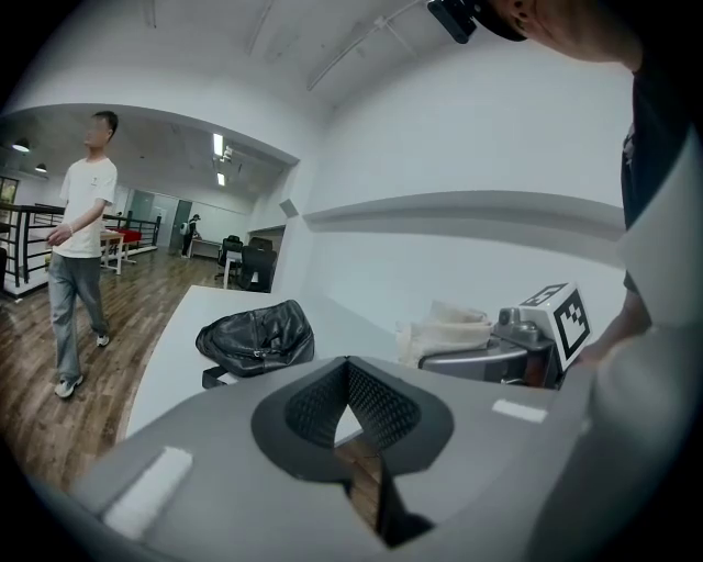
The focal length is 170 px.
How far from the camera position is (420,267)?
84.1 cm

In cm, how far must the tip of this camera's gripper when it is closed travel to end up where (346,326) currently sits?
78.4

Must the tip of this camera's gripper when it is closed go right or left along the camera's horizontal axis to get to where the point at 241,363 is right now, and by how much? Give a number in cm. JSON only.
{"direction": "left", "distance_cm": 25.2}

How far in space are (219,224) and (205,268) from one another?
1747 mm

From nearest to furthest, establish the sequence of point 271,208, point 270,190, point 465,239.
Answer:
point 465,239
point 271,208
point 270,190

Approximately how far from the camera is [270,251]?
2290mm

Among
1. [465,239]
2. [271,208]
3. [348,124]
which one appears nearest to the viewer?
[465,239]

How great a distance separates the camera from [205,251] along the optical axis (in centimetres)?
459.4

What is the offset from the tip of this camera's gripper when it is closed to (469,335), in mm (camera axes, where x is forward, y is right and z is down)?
(23, 108, 2)

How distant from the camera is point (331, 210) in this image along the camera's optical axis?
1318mm

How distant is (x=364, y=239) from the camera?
1185mm

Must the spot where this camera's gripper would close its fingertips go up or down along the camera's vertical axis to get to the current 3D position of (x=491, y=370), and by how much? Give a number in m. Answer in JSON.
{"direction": "down", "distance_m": 0.029}

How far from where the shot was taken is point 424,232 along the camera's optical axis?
84.0 centimetres

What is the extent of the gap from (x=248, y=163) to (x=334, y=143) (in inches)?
106.69

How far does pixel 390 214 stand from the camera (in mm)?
1032

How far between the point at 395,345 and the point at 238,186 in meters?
6.636

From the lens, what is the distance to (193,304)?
1.838 ft

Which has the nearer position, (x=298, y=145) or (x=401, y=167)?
(x=401, y=167)

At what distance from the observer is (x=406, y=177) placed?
30.33 inches

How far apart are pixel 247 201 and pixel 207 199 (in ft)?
4.579

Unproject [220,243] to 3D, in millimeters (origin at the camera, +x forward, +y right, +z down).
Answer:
(4741, -4295, -1175)

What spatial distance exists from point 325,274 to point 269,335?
1077 mm

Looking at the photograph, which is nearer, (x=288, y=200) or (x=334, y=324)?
(x=334, y=324)

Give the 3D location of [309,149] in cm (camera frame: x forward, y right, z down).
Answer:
(164.2, -45.1, -151.0)

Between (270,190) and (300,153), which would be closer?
(300,153)

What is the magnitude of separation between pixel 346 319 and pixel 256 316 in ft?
1.825

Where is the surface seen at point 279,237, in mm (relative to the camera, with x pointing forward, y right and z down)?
(2768, -1202, -712)
